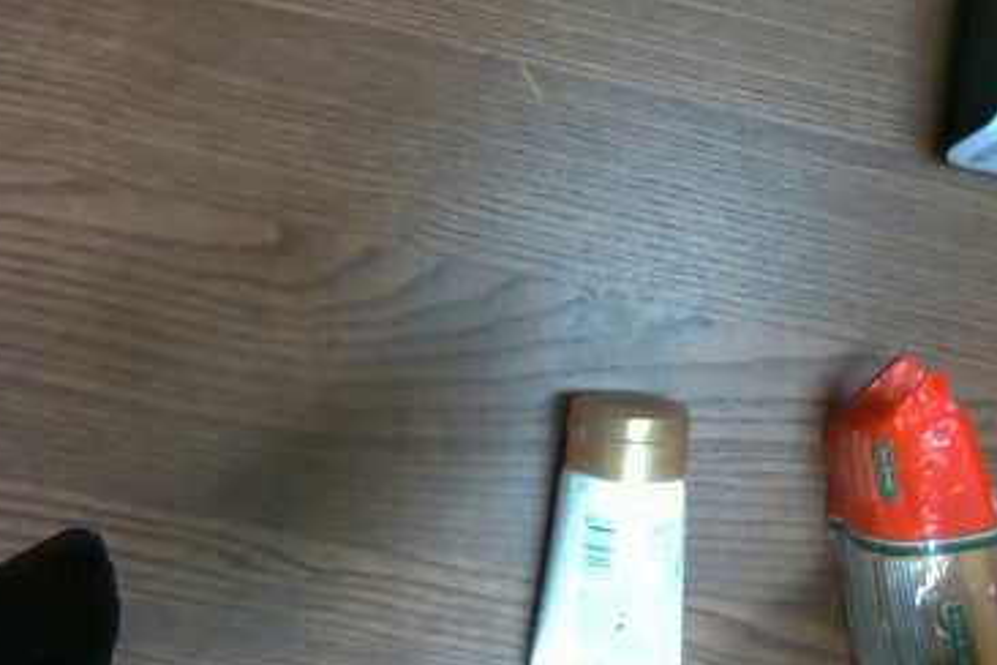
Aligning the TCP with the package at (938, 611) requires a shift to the right.
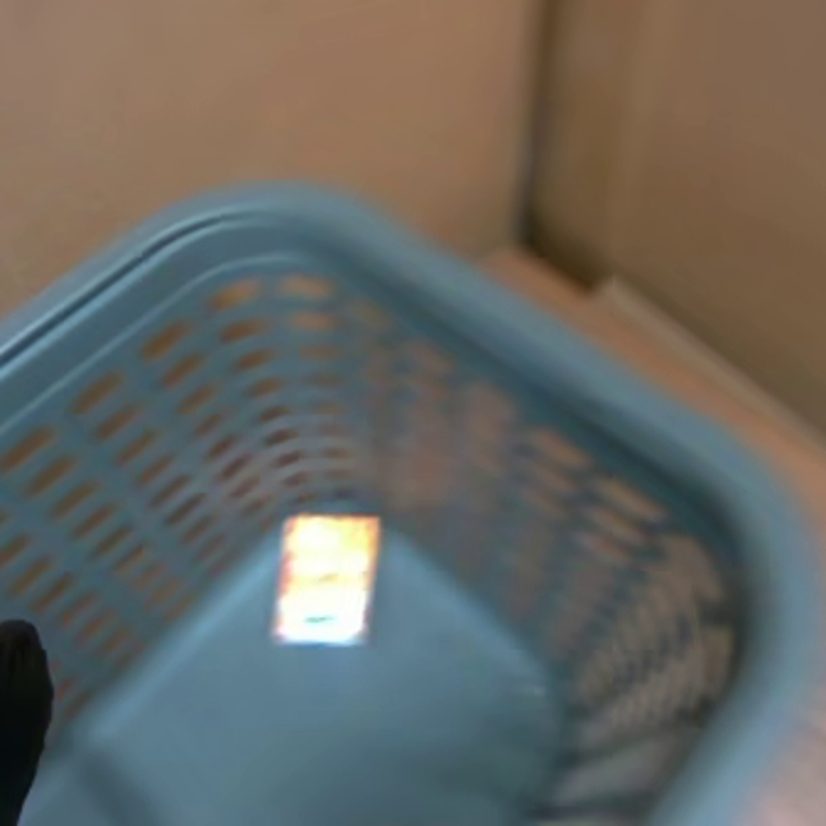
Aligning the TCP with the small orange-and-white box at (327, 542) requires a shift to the left.
